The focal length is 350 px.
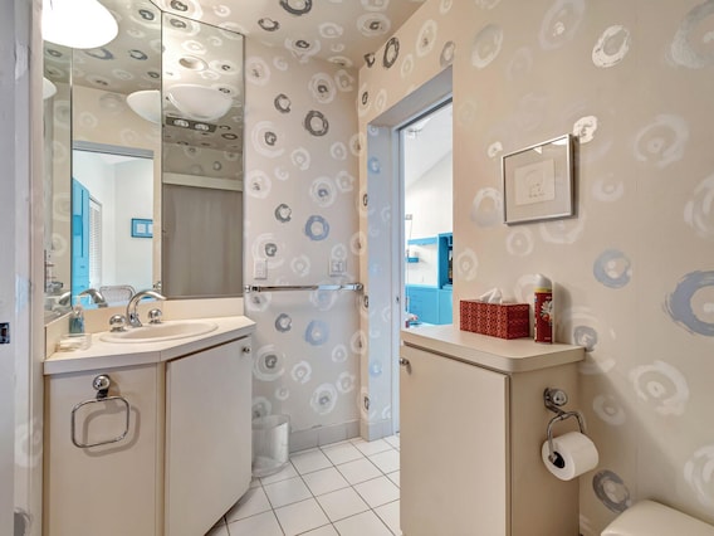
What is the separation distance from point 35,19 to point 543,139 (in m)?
1.60

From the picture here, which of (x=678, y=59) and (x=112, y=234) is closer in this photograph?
(x=678, y=59)

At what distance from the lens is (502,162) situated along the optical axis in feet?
4.28

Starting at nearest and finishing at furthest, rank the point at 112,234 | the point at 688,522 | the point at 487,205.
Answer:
1. the point at 688,522
2. the point at 487,205
3. the point at 112,234

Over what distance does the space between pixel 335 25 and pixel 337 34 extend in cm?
7

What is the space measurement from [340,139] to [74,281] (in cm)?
157

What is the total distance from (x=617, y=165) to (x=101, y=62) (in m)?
2.09

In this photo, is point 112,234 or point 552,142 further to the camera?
point 112,234

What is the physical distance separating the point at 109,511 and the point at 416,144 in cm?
371

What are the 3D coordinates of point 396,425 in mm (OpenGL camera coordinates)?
(264, -1039, -2332)

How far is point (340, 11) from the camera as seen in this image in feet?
5.78

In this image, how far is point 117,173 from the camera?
1.69 meters

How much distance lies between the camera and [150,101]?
70.5 inches

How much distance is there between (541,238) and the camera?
1181 mm

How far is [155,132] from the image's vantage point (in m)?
1.82

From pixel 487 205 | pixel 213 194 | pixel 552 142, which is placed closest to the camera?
pixel 552 142

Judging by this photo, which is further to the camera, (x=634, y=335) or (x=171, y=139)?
(x=171, y=139)

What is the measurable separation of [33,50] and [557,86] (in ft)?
5.16

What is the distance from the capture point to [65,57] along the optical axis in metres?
1.44

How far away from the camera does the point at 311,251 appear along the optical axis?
217cm

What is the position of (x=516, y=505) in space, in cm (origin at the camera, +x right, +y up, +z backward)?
(43, -64, -95)

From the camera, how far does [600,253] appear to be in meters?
1.02

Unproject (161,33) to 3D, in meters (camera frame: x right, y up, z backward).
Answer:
(-1.00, 1.21, -1.84)
